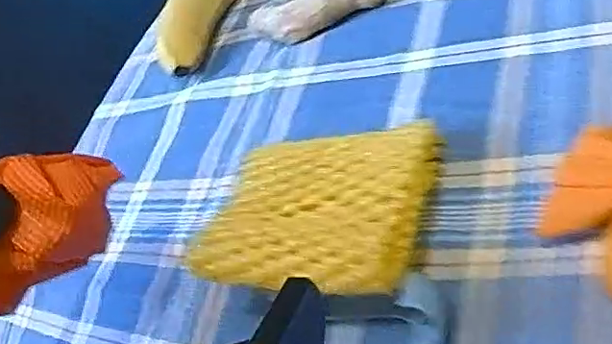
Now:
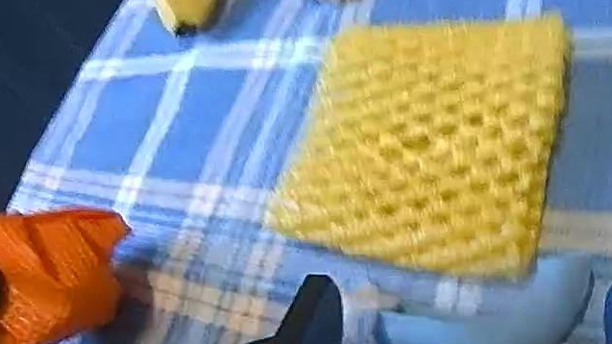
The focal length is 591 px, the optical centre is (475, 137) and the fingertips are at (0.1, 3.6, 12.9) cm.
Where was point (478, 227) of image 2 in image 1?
[376, 201]
